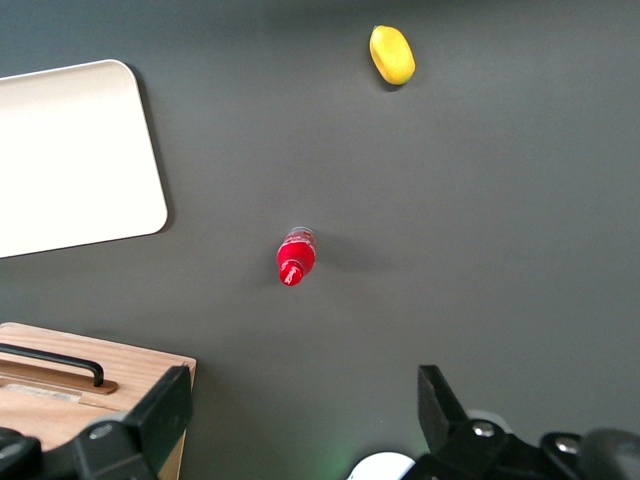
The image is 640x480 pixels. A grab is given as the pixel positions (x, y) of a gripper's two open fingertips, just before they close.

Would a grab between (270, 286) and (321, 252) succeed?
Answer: Yes

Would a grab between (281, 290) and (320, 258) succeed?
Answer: Yes

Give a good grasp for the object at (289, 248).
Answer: [[267, 276], [318, 251]]

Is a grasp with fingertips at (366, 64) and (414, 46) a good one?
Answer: Yes

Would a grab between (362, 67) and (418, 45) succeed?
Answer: Yes

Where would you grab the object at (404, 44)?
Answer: [[368, 68], [413, 45]]

